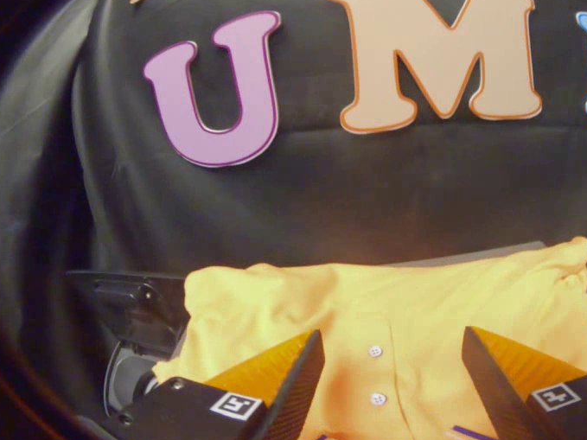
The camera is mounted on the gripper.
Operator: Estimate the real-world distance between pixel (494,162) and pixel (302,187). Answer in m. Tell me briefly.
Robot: Pixel (494,162) and pixel (302,187) sit about 0.326 m from each other.
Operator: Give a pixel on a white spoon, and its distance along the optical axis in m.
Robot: This photo doesn't show any white spoon.
